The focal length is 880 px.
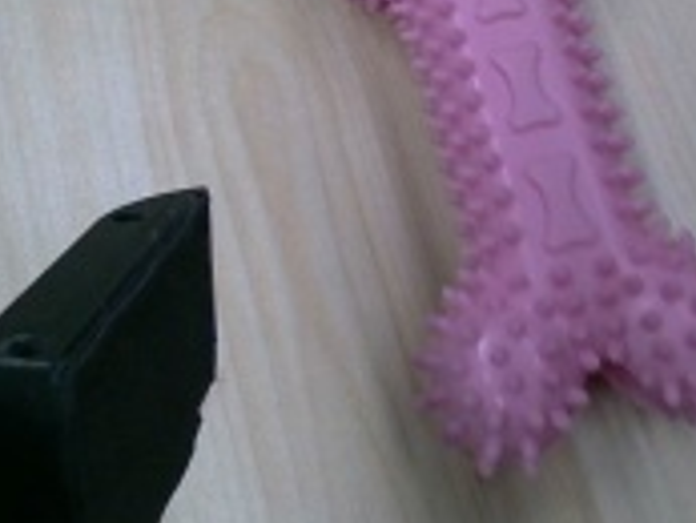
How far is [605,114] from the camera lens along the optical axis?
0.472 feet

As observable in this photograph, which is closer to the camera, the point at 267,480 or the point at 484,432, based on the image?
the point at 484,432

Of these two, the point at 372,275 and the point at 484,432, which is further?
the point at 372,275

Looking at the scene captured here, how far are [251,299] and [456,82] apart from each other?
0.186 ft

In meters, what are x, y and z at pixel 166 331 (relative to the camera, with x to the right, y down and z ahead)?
(-0.017, 0.006, 0.086)

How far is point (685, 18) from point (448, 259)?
0.230ft

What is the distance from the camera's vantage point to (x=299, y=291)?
6.61 inches

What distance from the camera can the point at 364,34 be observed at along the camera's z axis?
176 mm

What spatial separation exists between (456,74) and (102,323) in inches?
3.49

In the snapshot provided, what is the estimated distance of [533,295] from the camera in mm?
137

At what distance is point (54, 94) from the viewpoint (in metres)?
0.180

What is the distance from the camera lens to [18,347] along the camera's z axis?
0.070 meters

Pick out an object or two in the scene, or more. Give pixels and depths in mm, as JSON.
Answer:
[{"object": "pink spiked bone toy", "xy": [537, 126], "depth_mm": 141}]

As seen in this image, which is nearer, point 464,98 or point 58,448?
point 58,448

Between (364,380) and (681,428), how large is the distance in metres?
0.058

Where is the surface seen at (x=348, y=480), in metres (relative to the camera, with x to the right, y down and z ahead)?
(0.001, 0.039, 0.161)

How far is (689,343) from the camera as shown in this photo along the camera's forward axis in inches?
5.20

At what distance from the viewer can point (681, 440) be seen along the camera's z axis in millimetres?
157
